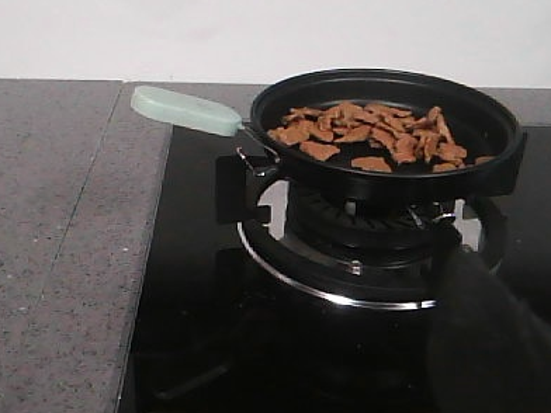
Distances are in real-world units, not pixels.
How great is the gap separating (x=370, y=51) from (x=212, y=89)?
0.164m

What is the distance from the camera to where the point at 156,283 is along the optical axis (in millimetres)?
423

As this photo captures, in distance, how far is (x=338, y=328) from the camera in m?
0.396

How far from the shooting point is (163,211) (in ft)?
1.613

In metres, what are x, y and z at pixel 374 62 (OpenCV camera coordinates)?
(0.101, -0.147, 0.706)

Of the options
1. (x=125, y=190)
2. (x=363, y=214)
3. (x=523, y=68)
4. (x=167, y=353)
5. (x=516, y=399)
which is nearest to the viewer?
(x=516, y=399)

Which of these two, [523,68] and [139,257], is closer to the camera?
[139,257]

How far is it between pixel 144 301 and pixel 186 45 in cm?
35.4

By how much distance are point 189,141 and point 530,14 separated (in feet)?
1.191

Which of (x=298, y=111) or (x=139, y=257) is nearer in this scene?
(x=139, y=257)

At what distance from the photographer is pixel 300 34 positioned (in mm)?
685

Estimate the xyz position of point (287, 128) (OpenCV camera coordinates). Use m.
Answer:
(0.008, -0.053, 0.466)

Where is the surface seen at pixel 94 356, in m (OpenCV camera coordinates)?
(-0.097, 0.080, 0.372)

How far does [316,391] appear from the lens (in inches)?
14.02

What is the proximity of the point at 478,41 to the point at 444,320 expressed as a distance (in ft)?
2.112

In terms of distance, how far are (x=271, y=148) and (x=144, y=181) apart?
160mm

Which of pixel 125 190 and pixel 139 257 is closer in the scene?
pixel 139 257

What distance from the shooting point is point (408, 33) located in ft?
2.264

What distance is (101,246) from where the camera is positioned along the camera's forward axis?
457mm

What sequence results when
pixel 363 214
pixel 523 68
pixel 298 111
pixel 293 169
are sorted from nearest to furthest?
pixel 293 169 → pixel 363 214 → pixel 298 111 → pixel 523 68

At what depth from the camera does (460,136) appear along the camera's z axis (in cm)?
46.6

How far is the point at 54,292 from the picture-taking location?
41.4cm

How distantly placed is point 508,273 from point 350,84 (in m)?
0.170
